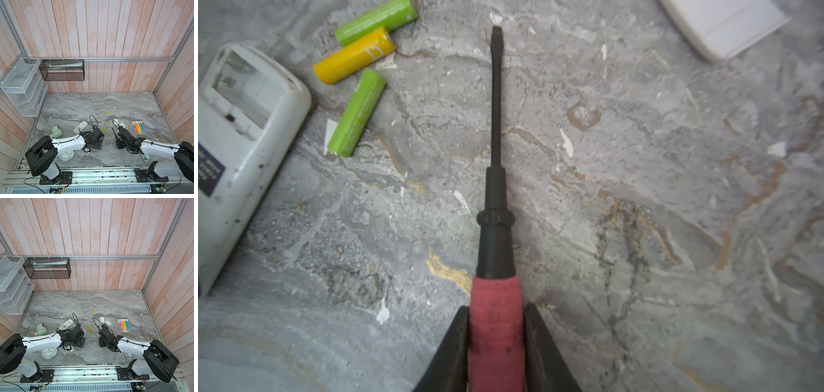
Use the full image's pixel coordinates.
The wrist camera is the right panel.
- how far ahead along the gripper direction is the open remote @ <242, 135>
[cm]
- That'd be 4.8 cm.
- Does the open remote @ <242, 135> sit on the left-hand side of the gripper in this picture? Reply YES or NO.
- YES
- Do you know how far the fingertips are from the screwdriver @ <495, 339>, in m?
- About 0.020 m straight-line.
